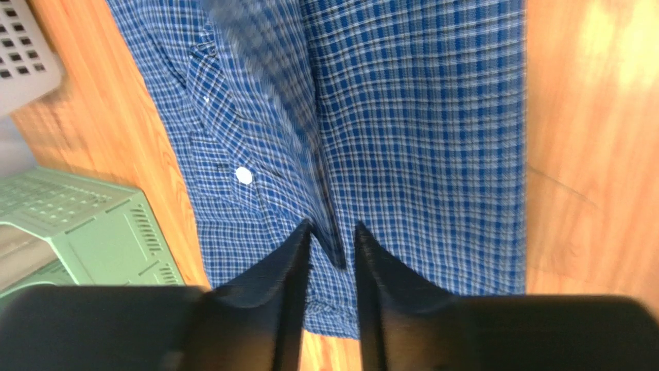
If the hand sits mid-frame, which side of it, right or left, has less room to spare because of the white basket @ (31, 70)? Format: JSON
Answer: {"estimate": "left"}
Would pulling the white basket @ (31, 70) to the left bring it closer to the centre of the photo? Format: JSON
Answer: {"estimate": "no"}
